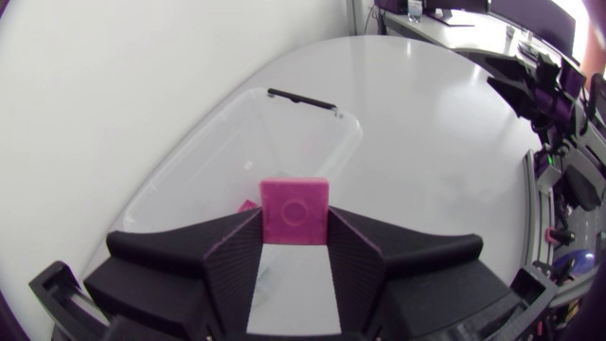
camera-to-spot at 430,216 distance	0.29m
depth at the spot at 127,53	0.36m
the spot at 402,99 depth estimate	0.49m
